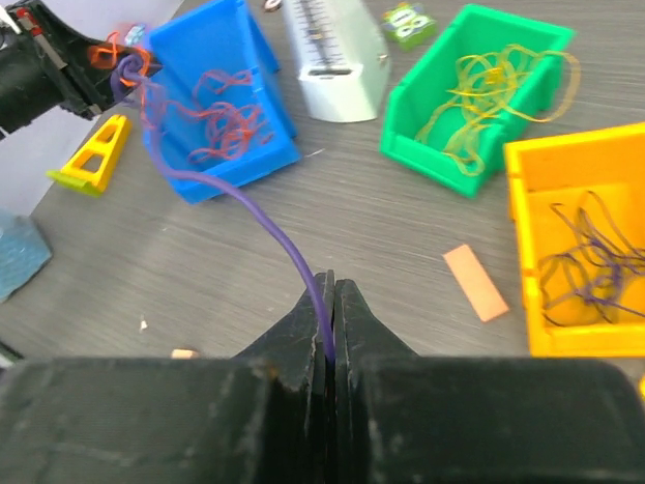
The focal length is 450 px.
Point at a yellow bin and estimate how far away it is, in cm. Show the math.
Pixel: (609, 165)
Endpoints: (598, 131), (630, 356)
Apparent size = sqrt((630 - 598)^2 + (356 - 131)^2) = 227 px
True size ≈ 18.2 cm
Depth = focal length * true size / apparent size = 450 * 18.2 / 227 = 36.1 cm
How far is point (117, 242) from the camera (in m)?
0.605
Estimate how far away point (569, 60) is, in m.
0.504
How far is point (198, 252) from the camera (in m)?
0.552
